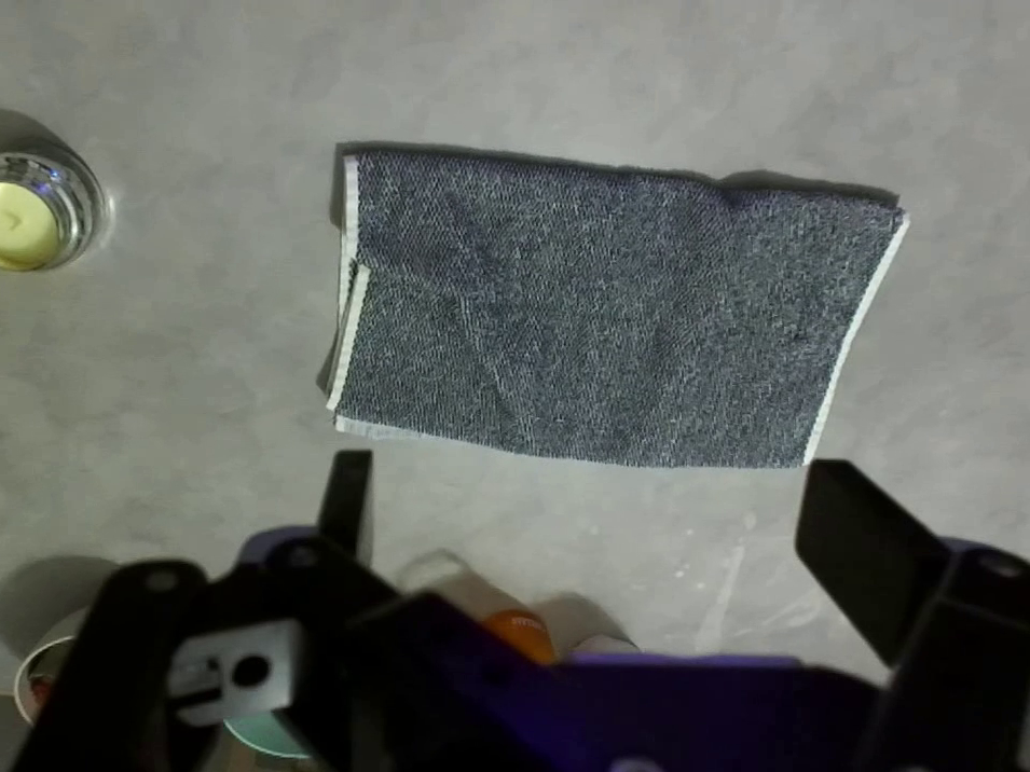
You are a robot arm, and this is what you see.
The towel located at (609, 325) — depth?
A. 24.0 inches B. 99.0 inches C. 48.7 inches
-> A. 24.0 inches
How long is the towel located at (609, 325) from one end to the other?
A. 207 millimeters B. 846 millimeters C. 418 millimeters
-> C. 418 millimeters
